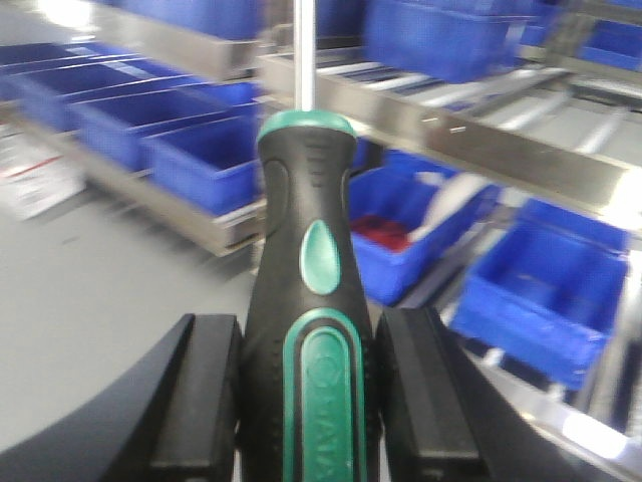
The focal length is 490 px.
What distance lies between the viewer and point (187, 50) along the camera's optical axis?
124.4cm

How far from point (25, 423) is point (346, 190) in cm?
148.5

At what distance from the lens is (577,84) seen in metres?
1.39

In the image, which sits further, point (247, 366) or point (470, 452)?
point (247, 366)

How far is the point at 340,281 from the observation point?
11.2cm

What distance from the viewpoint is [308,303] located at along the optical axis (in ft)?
0.35

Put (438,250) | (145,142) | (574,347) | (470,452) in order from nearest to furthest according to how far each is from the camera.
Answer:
(470,452) < (574,347) < (438,250) < (145,142)

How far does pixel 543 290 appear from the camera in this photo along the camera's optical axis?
1.43m

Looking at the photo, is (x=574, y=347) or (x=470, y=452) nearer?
(x=470, y=452)

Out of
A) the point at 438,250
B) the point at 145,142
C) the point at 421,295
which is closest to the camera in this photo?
the point at 421,295

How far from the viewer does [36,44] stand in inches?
99.49

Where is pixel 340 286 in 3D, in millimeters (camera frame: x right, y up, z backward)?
(7, -15, -111)

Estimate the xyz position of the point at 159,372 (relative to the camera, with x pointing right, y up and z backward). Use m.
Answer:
(-0.027, -0.028, -0.091)

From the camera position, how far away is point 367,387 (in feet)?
0.35

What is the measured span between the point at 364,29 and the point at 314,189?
4.986 feet

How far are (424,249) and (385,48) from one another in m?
0.56

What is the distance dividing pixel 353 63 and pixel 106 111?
104.2 centimetres

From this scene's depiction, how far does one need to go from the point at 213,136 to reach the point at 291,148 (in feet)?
5.75

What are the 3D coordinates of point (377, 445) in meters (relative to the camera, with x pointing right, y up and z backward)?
(0.014, -0.048, -0.106)

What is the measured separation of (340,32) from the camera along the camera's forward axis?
154.2 centimetres

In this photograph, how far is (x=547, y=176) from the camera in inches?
32.42

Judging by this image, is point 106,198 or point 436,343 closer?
point 436,343
